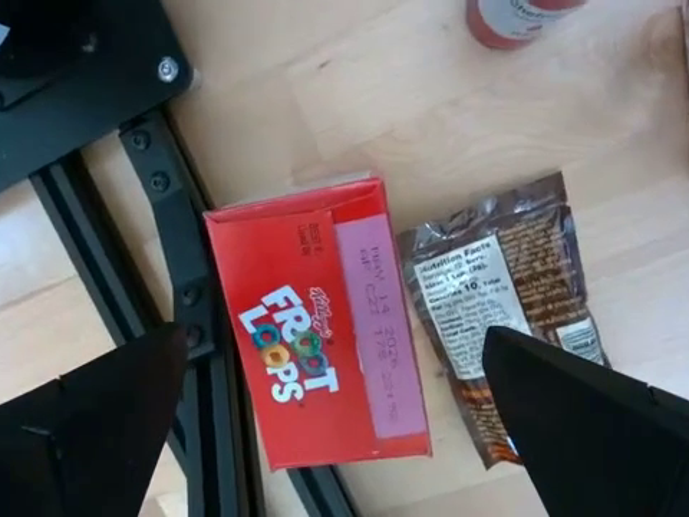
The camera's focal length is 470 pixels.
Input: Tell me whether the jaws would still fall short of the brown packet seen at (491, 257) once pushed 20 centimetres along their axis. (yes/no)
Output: No.
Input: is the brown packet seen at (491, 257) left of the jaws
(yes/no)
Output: No.
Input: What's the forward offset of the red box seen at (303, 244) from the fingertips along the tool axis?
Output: 0.2 inches.
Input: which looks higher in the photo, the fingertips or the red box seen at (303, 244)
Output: The red box seen at (303, 244).
